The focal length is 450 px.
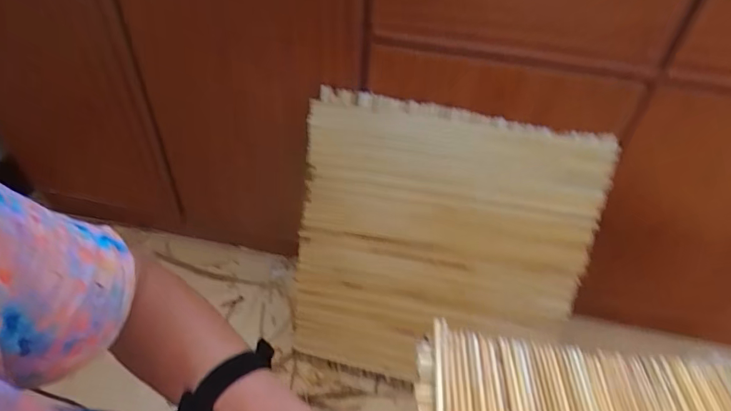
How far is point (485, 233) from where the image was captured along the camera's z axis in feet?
2.362

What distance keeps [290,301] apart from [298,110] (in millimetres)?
436

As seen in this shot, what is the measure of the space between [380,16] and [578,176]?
1.196 ft

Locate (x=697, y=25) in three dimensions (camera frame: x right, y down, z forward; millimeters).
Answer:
(411, -223, 560)

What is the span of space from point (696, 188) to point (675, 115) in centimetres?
15.4

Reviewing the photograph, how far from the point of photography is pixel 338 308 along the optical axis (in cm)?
80.6

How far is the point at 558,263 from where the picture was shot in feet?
2.315

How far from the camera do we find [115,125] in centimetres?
84.9

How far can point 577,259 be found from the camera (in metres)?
0.698

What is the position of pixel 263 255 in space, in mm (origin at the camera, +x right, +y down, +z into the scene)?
(-228, 111, 1009)

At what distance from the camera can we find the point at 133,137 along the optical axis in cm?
85.6

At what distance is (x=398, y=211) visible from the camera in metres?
0.733

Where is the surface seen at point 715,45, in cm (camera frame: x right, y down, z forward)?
(44.1, -20.2, 57.1)

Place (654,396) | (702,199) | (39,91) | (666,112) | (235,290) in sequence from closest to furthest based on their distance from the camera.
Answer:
(654,396) < (666,112) < (702,199) < (39,91) < (235,290)

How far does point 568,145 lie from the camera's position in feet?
2.151

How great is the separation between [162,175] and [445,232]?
22.26 inches

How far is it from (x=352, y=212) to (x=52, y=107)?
60.3 centimetres

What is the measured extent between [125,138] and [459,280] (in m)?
0.670

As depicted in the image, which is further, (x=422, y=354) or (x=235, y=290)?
(x=235, y=290)

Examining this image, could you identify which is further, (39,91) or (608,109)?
(39,91)

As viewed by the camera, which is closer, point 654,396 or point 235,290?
point 654,396

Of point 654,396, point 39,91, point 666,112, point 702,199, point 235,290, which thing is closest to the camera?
point 654,396

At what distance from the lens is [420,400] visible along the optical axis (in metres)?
0.345
